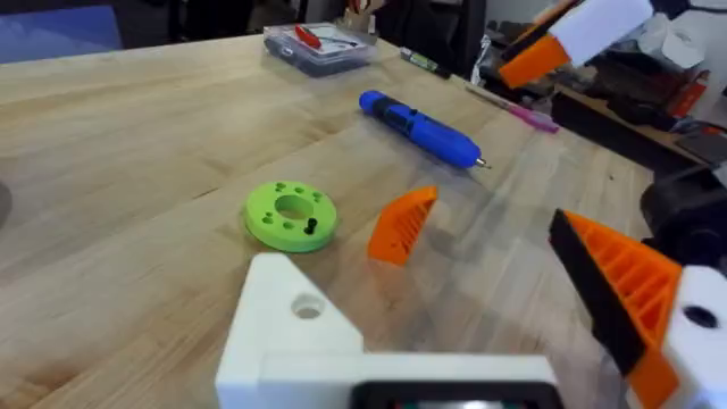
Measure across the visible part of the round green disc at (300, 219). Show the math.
Real size ≈ 8.7 cm
Edges: (246, 200), (333, 232)
Size in pixels = √((333 - 246)² + (232 - 200)²) = 93 px
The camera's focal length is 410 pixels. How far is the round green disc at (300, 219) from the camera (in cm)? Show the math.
Depth = focal length · real size / size in pixels = 410 · 8.7 / 93 = 38.4 cm
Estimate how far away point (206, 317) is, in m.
0.304
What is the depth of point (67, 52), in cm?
134.5
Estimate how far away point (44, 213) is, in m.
0.336
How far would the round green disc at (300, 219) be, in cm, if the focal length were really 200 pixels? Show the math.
Depth = focal length · real size / size in pixels = 200 · 8.7 / 93 = 18.7 cm
